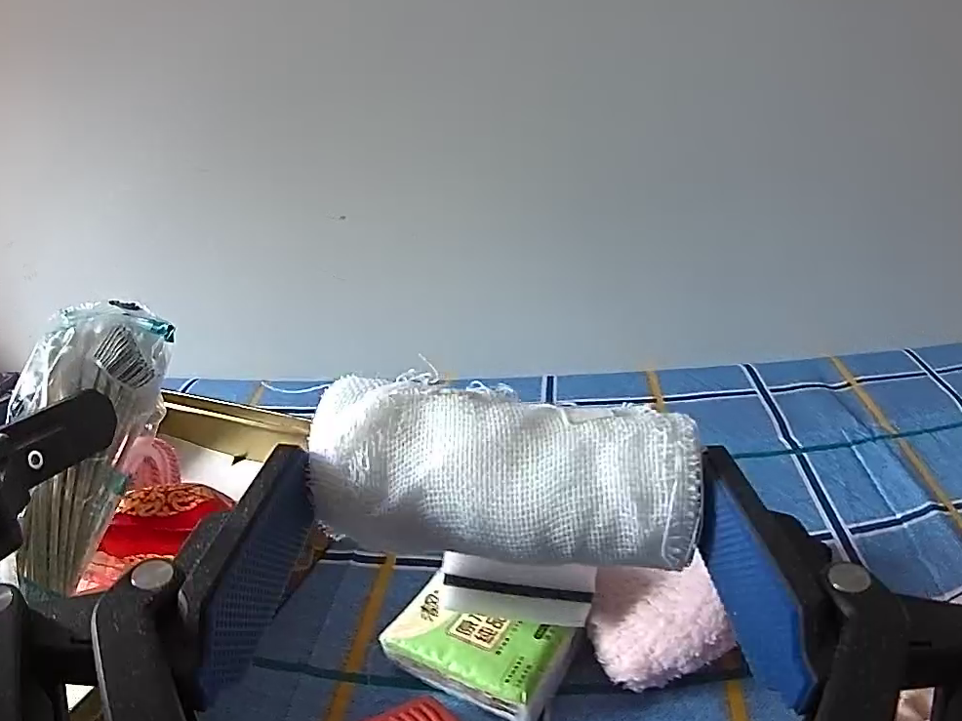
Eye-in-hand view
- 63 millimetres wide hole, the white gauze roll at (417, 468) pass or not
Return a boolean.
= true
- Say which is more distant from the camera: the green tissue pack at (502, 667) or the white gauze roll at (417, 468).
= green tissue pack
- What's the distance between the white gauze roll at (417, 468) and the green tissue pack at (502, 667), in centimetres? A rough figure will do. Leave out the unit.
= 14
